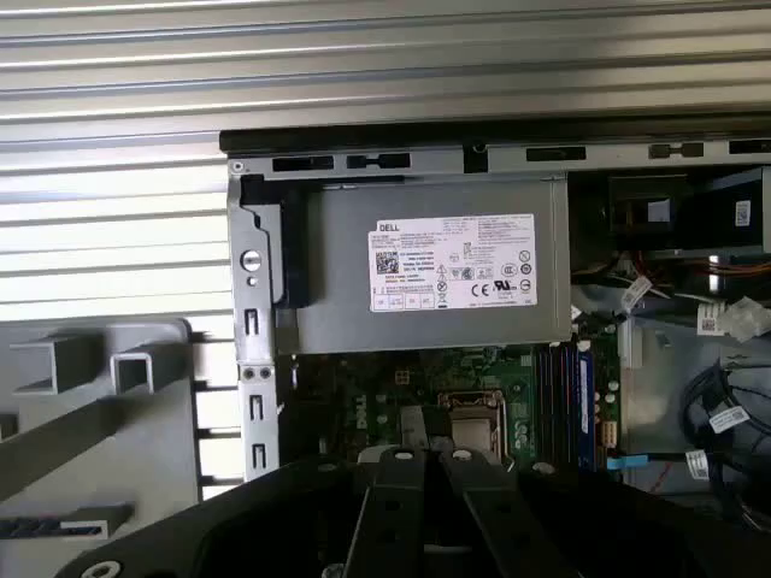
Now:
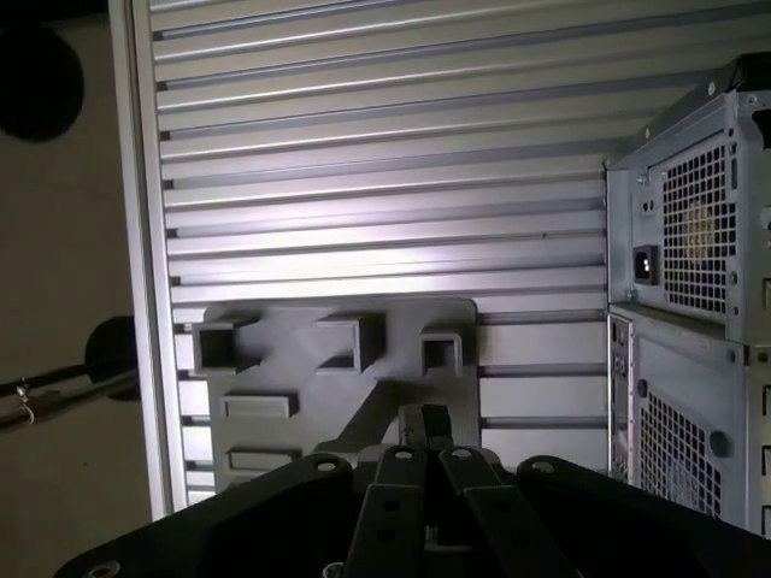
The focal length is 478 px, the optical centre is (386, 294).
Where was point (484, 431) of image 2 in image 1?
[203, 441]
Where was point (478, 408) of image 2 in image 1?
[194, 420]
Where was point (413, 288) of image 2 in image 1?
[130, 310]
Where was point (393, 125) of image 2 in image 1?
[105, 156]
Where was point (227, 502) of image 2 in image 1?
on the gripper
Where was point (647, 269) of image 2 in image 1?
hidden
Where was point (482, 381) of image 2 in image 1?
[199, 395]
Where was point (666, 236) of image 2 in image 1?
hidden
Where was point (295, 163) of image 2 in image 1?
[11, 188]
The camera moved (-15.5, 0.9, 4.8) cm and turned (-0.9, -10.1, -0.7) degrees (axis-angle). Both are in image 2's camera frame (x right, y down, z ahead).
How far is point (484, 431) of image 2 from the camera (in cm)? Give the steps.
Same point in image 1: (203, 441)
Lens distortion: small
Corrected for the turn = (203, 441) rotated by (0.9, 10.1, 0.7) degrees = (293, 424)
Parallax in x = 293 - 484 = -191 px
Pixels from centre = 293 - 386 = -93 px
Depth = (focal length * move right - pixels from centre * move ahead) / parallax = (478 * (-15.5) - (-93) * 4.8) / (-191) = (-7409 - (-446.4)) / (-191) = -6962.6 / (-191) = 36.5 cm
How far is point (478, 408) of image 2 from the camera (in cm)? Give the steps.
Same point in image 1: (194, 420)
Lens distortion: small
Corrected for the turn = (194, 420) rotated by (0.9, 10.1, 0.7) degrees = (285, 404)
Parallax in x = 285 - 478 = -193 px
Pixels from centre = 285 - 386 = -101 px
Depth = (focal length * move right - pixels from centre * move ahead) / parallax = (478 * (-15.5) - (-101) * 4.8) / (-193) = (-7409 - (-484.8)) / (-193) = -6924.2 / (-193) = 35.9 cm
